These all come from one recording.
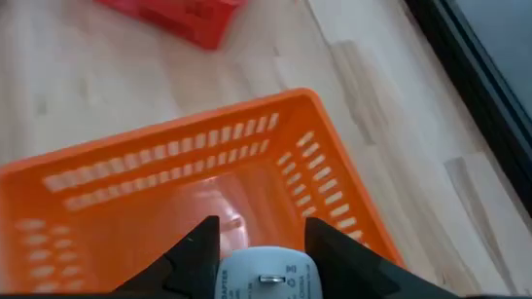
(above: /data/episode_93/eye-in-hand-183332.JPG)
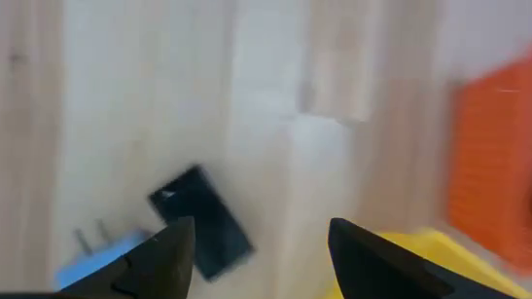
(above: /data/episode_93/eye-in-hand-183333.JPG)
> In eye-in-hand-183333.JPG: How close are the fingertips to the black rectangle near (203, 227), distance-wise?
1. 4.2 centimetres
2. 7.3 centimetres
2. 7.3 centimetres
